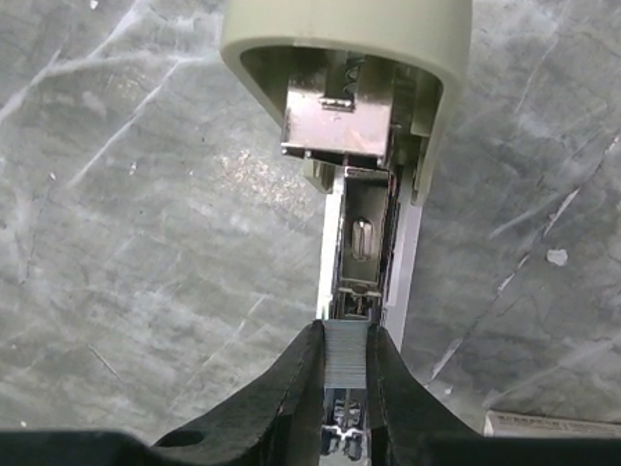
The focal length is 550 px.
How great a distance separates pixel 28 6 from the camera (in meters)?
0.181

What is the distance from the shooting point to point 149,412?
0.711ft

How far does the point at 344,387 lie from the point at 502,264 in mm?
68

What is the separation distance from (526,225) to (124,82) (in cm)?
13.5

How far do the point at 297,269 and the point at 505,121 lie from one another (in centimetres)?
8.2

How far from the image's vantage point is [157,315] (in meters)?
0.204

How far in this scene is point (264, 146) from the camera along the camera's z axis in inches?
7.04

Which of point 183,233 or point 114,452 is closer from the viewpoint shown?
point 114,452

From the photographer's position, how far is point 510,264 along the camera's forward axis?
17.3 centimetres

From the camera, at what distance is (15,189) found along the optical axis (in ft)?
0.657

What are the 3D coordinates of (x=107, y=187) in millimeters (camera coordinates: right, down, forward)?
(-68, -15, 193)

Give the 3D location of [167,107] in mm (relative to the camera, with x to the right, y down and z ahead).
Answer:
(-45, -40, 181)

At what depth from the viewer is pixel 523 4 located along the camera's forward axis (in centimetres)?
15.3

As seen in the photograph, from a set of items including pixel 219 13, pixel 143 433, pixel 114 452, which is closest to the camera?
pixel 114 452

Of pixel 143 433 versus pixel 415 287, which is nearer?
pixel 415 287

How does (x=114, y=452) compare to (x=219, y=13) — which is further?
(x=219, y=13)

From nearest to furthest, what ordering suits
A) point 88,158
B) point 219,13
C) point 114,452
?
point 114,452
point 219,13
point 88,158

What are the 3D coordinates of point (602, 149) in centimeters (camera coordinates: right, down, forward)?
(8.8, -2.6, 15.8)

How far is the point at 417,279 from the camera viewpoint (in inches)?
7.12

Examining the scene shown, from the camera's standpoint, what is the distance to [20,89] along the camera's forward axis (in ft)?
0.621

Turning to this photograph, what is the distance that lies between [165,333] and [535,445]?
188 millimetres

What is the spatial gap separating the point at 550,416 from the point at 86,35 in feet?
0.658

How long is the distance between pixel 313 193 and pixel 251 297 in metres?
0.044
